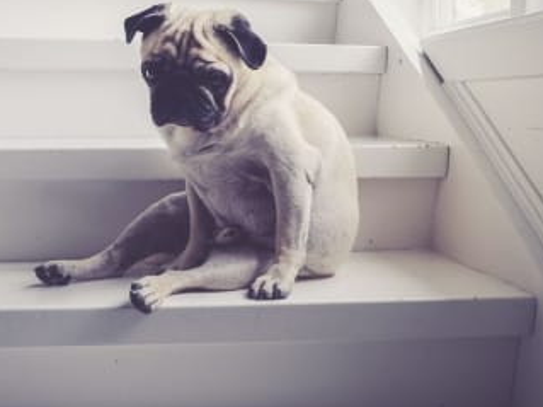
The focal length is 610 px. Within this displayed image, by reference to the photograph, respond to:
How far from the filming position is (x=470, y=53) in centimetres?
116

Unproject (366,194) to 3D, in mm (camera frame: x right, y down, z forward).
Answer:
(175, -18, 1196)

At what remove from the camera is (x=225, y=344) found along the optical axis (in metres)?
0.93

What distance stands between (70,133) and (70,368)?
21.6 inches

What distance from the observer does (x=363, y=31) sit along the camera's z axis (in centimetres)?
157

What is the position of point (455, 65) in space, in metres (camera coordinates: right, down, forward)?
(0.35, -0.27, 1.23)

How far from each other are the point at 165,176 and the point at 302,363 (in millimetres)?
379

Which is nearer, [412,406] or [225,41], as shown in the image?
[225,41]

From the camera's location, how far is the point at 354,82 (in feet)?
4.68

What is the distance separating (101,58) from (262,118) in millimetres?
496

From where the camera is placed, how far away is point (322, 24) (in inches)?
67.7

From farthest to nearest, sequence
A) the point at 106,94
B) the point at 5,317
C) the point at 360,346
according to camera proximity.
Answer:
1. the point at 106,94
2. the point at 360,346
3. the point at 5,317

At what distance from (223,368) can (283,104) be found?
404mm

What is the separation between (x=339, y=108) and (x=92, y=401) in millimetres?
850

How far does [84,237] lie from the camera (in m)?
1.07

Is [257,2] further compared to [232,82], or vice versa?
[257,2]

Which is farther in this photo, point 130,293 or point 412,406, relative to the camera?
point 412,406

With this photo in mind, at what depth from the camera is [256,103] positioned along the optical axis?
89 centimetres

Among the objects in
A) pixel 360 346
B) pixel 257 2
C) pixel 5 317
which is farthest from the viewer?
pixel 257 2

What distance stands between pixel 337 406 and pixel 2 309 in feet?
1.70

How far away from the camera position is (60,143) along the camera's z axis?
42.5 inches

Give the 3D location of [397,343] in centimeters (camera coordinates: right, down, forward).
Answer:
(19, 21, 98)

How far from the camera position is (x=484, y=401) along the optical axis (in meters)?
1.02
